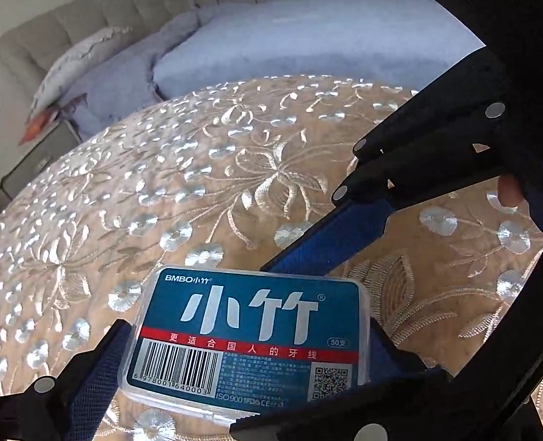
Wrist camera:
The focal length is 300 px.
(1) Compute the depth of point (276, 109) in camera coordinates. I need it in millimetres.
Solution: About 304 mm
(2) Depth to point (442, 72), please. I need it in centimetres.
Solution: About 62.3 cm
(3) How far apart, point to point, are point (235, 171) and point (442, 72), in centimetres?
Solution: About 71.5 cm
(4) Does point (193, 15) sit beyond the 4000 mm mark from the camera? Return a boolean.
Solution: False
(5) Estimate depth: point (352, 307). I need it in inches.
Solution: About 3.7 in
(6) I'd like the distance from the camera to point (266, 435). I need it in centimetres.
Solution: About 6.2 cm
